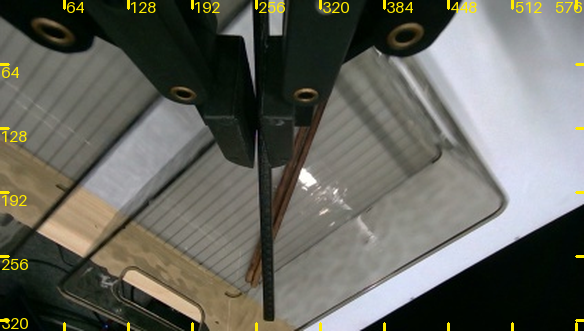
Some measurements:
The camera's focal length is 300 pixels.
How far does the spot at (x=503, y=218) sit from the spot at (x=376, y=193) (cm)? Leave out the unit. 14
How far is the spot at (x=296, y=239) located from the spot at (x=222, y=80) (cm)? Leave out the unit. 23
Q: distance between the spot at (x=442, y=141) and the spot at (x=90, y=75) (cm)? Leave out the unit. 25
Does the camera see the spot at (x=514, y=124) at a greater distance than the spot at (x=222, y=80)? yep
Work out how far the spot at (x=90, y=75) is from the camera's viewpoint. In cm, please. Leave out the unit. 21
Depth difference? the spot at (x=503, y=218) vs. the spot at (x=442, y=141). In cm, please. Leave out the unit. 7
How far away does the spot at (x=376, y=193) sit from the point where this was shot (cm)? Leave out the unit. 27
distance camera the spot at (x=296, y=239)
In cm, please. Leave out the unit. 28
